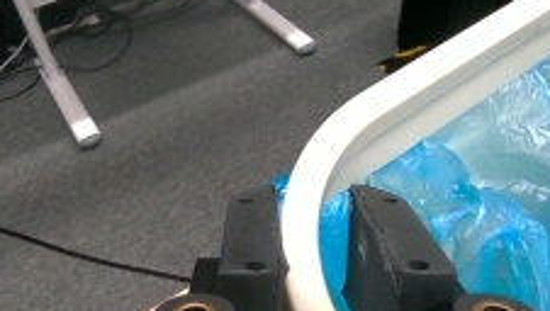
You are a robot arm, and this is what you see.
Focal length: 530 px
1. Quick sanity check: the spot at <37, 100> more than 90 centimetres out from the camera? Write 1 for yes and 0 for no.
1
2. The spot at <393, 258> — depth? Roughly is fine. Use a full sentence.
The spot at <393, 258> sits 8 centimetres from the camera.
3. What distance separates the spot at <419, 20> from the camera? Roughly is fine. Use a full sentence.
The camera is separated from the spot at <419, 20> by 153 centimetres.
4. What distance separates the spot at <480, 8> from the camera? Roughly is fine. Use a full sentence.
Seen from the camera, the spot at <480, 8> lies at a depth of 140 centimetres.
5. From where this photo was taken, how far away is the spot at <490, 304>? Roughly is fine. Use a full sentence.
Relative to the camera, the spot at <490, 304> sits at a depth of 7 centimetres.
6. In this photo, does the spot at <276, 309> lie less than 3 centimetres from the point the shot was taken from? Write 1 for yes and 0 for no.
0
